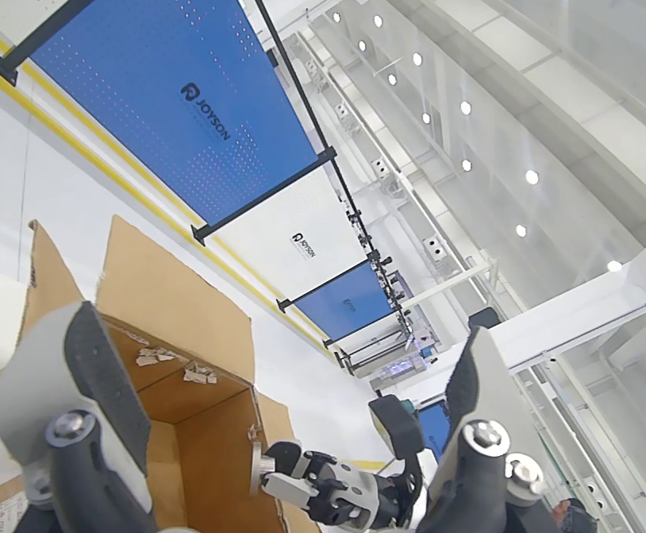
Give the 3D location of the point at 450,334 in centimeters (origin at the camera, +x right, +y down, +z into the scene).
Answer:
(273.7, 146.2, 831.2)

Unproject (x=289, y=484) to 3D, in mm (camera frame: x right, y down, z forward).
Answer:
(-31, 212, 345)

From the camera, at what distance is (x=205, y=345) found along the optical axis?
48.8 cm

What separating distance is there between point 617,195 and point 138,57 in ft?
27.32

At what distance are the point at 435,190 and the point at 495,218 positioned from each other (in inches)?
60.92

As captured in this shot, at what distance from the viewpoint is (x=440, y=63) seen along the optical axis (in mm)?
10043

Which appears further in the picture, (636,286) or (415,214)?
(415,214)

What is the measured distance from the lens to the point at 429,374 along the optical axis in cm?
686.8

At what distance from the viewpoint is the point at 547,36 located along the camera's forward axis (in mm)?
8129

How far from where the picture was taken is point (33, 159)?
1522mm

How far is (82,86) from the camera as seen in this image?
181.9cm

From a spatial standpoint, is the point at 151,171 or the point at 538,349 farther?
the point at 538,349

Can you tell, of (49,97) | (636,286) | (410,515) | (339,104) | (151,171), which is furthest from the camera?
(339,104)

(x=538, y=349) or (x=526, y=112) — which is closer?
(x=538, y=349)

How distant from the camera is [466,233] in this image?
931.9 centimetres

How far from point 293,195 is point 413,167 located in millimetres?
7746

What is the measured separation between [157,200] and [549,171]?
8351 mm

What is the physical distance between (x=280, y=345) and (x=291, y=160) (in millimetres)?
1660

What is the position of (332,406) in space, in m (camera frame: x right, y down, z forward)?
(0.111, 1.506, 3.982)

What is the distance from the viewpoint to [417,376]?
6994 mm

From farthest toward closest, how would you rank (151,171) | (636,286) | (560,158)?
(560,158)
(636,286)
(151,171)

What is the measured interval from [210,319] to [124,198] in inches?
74.01

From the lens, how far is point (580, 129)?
7.29 meters
